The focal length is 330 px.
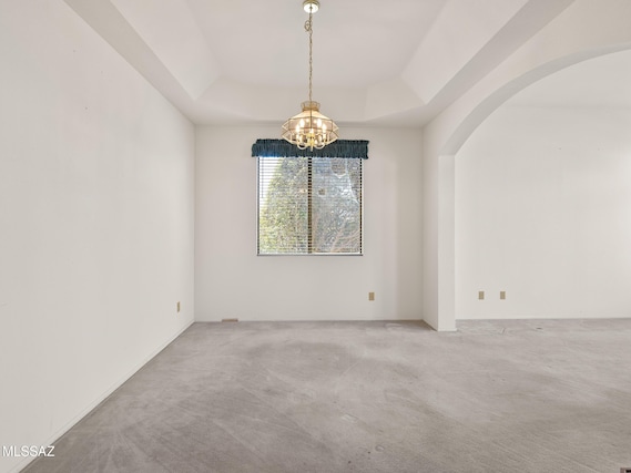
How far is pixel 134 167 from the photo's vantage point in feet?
9.54

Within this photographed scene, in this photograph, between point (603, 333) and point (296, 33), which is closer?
point (296, 33)

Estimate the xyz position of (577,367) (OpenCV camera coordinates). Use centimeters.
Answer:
(239, 120, 306)

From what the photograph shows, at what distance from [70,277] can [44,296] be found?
0.74 ft

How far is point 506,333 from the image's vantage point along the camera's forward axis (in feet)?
13.4

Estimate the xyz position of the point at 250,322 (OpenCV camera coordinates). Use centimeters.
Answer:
(-90, 118, 454)

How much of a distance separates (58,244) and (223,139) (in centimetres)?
298

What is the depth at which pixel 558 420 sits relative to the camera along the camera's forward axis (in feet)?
7.15

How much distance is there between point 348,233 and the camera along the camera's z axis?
185 inches

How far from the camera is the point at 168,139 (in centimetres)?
365

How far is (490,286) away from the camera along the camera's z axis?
4.77m

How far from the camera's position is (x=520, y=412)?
2270 mm

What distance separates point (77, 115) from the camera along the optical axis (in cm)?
215

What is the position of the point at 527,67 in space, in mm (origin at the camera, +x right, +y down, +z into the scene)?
(1582, -1268, 2502)

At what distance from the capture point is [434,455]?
183cm

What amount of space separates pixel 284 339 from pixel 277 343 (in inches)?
6.5

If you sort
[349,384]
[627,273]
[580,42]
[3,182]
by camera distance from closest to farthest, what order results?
[3,182] → [580,42] → [349,384] → [627,273]

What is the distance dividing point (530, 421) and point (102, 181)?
3373 millimetres

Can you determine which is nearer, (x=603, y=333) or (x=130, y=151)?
(x=130, y=151)

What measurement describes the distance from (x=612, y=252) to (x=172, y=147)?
6.16 m

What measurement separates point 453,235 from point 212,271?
127 inches

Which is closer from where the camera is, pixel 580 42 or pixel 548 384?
pixel 580 42

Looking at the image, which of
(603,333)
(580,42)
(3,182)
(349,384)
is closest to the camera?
(3,182)
